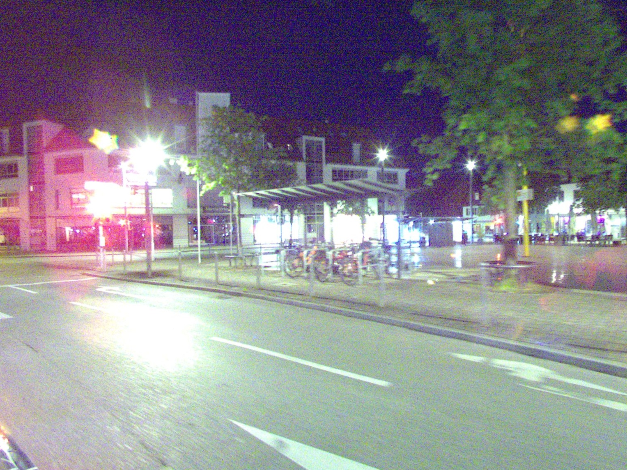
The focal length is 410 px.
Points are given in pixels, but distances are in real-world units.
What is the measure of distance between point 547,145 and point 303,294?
630 cm

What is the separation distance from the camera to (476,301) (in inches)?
294

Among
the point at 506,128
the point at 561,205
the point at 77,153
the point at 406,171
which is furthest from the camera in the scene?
the point at 406,171

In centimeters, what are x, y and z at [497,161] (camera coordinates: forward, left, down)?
(935, -423, -166)

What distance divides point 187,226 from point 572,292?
4210 centimetres

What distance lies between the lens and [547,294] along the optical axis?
307 inches

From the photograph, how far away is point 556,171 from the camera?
9454mm

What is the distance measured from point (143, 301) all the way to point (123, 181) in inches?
1448

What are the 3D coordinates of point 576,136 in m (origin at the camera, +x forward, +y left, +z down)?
(7.76, -5.05, -1.85)

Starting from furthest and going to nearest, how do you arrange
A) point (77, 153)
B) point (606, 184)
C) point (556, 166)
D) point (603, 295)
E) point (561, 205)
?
1. point (561, 205)
2. point (77, 153)
3. point (606, 184)
4. point (556, 166)
5. point (603, 295)

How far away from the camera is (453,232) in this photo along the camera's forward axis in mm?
36252

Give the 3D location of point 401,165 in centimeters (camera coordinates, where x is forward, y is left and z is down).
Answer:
(6137, -1323, -1021)

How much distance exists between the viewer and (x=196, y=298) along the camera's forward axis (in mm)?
10030

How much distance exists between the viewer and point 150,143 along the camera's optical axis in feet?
145

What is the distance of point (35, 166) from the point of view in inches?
1792

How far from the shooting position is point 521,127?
8.64m

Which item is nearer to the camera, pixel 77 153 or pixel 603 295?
pixel 603 295

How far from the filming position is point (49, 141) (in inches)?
1713

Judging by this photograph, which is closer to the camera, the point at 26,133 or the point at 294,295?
the point at 294,295

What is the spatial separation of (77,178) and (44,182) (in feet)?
14.6

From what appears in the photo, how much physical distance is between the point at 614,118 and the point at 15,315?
42.8 ft

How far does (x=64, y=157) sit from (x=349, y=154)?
3410 cm

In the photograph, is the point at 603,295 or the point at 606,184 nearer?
the point at 603,295
